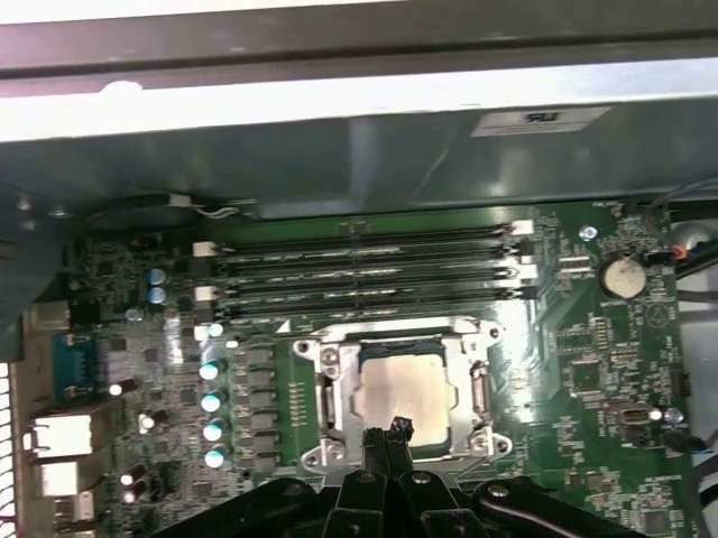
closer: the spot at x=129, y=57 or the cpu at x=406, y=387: The spot at x=129, y=57.
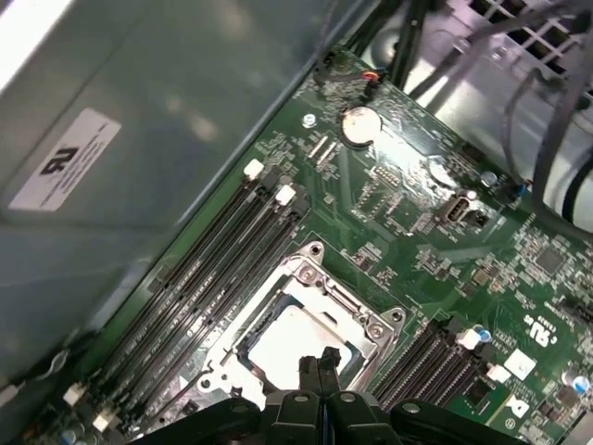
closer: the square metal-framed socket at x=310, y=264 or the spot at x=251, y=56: The spot at x=251, y=56.
